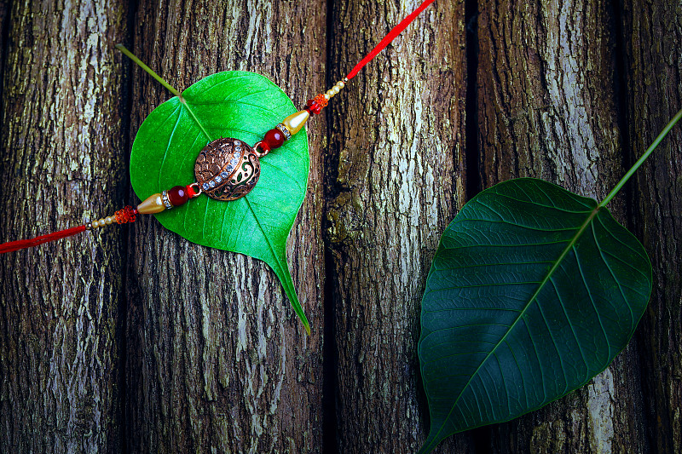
Question: How wide is the dark green leaf located at (526, 303) from the gripper's point of view?
Answer: about 7.2 centimeters

Question: Not the length, the width: how wide is the leaf stem located at (148, 70)?
Answer: about 0.2 centimeters

Question: how far is the dark green leaf located at (526, 303) from the leaf stem located at (148, 70) in real life
Answer: about 16.5 centimeters

Question: Is the leaf stem located at (148, 70) or the dark green leaf located at (526, 303) the larger object?
Answer: the dark green leaf

